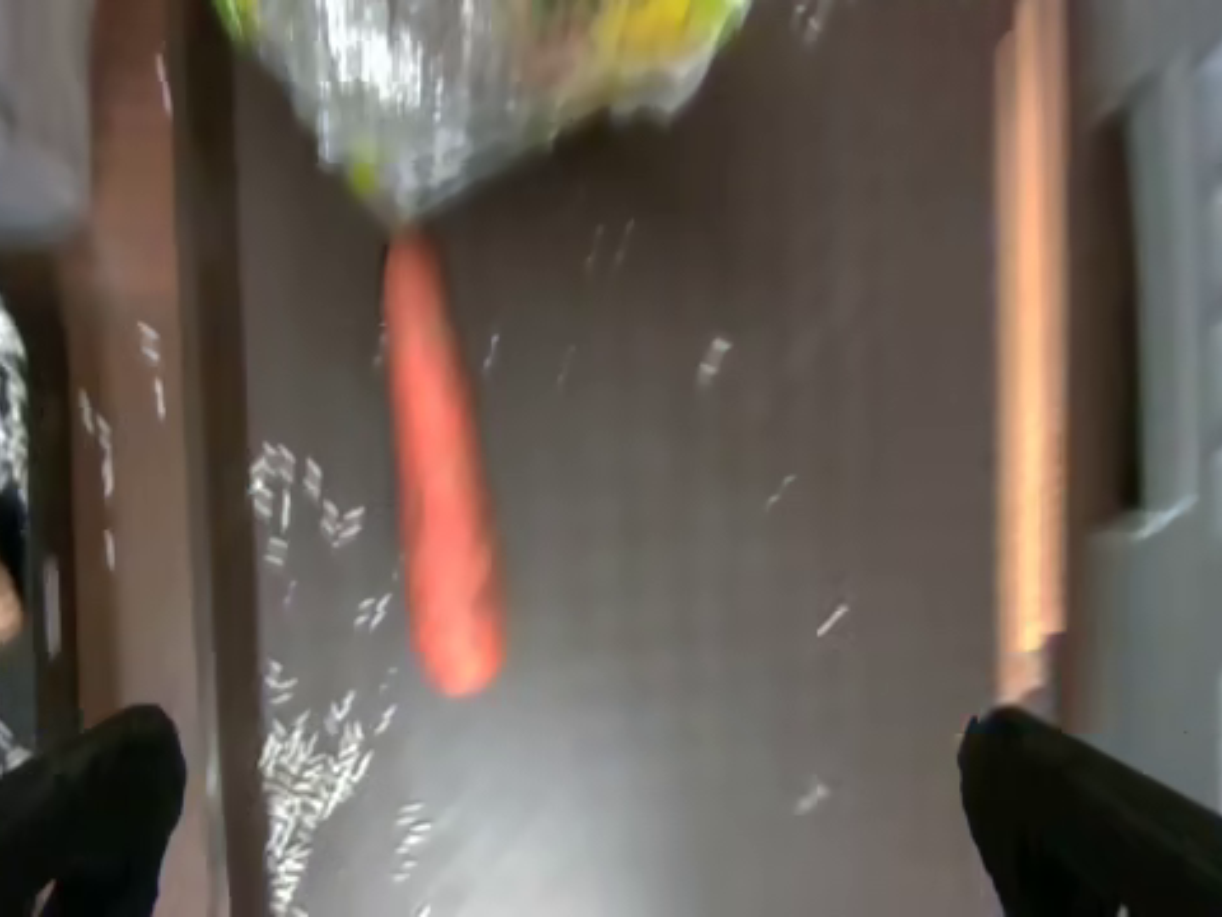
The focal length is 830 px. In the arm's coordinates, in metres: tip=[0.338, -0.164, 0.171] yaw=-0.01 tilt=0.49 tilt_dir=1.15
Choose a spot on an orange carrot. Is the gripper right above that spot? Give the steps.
Orange carrot: at (439, 485)
Where the gripper would land: (469, 567)
Gap right in the image ≈ -0.008 m
Gap up in the image ≈ 0.024 m
Image right, in the arm's axes = (cos(yaw), sin(yaw)) = (cos(-0.01), sin(-0.01)) = (1.000, -0.010)
Image up, in the arm's axes = (-sin(yaw), cos(yaw)) = (0.010, 1.000)
Move = gap right × image right + gap up × image up = -0.008 × (1.000, -0.010) + 0.024 × (0.010, 1.000) = (-0.008, 0.024) m
New position = tip + move = (0.338, -0.164) + (-0.008, 0.024) = (0.330, -0.140) m
Length of the move = √((-0.008)² + 0.024²) = 0.025 m
Lined up (within 0.02 m)? 0.025 ≥ 0.02, so no
